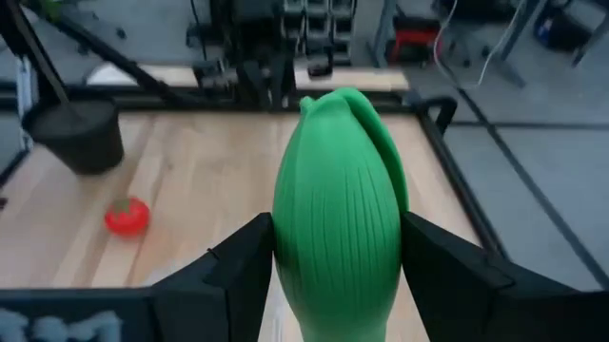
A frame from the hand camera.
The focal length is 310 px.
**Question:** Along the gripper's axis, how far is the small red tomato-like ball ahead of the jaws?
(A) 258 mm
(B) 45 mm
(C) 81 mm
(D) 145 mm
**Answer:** (A)

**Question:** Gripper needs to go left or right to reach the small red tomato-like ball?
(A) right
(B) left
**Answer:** (B)

